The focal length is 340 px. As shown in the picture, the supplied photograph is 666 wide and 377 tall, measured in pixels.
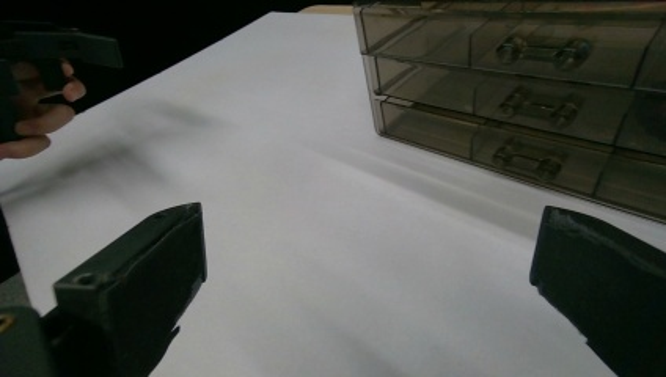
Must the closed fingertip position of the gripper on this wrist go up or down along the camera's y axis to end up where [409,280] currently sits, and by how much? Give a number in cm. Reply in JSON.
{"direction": "down", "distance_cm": 4.2}

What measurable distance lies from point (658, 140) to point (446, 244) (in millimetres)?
103

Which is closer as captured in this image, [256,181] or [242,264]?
[242,264]

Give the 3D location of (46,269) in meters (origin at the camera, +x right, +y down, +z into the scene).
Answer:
(-0.224, 0.063, 0.265)

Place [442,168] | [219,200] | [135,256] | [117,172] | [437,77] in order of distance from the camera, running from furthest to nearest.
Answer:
1. [117,172]
2. [219,200]
3. [442,168]
4. [437,77]
5. [135,256]

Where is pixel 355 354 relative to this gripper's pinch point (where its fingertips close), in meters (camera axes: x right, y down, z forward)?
(0.002, 0.071, 0.048)

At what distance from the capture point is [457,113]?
0.214 meters

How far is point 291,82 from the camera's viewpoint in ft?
1.327

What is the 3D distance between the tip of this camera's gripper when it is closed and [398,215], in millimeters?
108

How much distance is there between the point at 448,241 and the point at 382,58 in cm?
12.7

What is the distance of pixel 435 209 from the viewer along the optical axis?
21.1 centimetres

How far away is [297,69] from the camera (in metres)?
0.429

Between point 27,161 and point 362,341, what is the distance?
497 mm

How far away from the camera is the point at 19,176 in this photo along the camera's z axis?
0.401 metres

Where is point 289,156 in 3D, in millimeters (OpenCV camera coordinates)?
(-37, -28, 293)

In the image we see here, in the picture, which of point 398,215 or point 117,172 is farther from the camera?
point 117,172

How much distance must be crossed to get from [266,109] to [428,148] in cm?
19.4

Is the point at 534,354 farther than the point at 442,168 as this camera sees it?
No

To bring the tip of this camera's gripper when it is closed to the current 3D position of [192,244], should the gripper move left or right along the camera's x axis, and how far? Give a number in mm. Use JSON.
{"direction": "left", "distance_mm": 43}

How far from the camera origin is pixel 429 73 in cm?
21.0

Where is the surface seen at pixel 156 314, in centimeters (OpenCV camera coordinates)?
(-3.5, 2.5, 6.8)

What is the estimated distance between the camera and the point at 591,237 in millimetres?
68

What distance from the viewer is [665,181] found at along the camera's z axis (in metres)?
0.156

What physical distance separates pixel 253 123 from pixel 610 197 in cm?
29.7

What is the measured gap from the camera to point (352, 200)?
236 millimetres

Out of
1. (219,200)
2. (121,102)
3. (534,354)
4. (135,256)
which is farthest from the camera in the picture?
(121,102)
